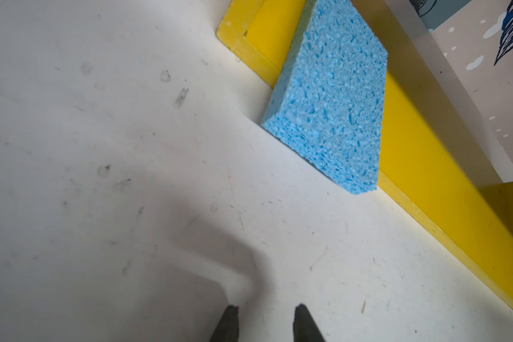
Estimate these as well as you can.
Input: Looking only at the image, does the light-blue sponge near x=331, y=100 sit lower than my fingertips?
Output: no
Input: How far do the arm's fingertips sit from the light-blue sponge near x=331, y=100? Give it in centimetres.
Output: ~10.6 cm
